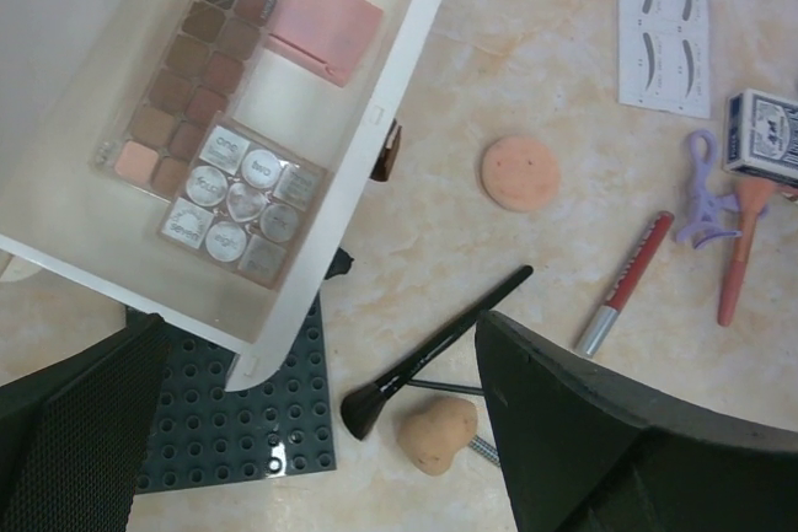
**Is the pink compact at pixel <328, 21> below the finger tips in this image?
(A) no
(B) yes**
(A)

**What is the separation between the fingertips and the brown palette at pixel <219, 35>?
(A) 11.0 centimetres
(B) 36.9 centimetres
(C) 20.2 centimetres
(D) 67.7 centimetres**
(C)

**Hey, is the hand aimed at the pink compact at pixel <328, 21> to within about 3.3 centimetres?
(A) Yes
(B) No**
(A)

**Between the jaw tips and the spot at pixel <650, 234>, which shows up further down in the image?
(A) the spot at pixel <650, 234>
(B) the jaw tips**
(B)

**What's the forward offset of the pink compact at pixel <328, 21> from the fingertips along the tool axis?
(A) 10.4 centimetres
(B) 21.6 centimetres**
(B)

